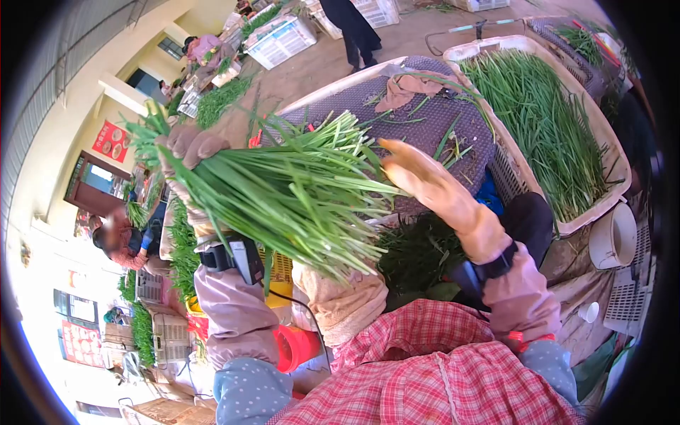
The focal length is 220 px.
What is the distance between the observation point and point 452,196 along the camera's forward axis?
22.8cm

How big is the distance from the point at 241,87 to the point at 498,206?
245.2 centimetres

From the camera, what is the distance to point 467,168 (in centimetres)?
40.3

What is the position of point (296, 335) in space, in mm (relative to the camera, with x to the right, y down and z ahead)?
(-135, 478, 705)

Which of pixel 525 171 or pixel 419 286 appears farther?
pixel 419 286

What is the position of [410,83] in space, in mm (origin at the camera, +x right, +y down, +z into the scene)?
(214, -341, 502)

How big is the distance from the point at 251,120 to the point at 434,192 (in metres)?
1.71

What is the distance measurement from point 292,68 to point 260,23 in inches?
35.18

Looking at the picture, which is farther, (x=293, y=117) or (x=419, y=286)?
(x=293, y=117)

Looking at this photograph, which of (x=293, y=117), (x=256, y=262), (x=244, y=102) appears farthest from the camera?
(x=244, y=102)

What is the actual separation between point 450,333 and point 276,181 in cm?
34.2

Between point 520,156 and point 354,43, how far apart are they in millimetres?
1071

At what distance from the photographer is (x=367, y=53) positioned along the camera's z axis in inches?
41.48

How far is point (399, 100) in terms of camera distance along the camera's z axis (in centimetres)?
52.6

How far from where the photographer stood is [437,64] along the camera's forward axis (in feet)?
1.69

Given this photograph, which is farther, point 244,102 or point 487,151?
point 244,102

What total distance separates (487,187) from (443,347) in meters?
0.62

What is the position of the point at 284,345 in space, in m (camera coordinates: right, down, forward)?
(-0.217, 0.612, 0.811)

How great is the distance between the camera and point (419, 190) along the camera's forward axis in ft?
0.79

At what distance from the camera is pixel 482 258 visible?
217 mm

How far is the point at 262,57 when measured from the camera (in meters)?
1.63

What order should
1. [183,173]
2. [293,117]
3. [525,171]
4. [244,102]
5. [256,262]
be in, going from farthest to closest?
[244,102]
[293,117]
[525,171]
[256,262]
[183,173]

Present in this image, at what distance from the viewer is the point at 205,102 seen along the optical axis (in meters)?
1.99
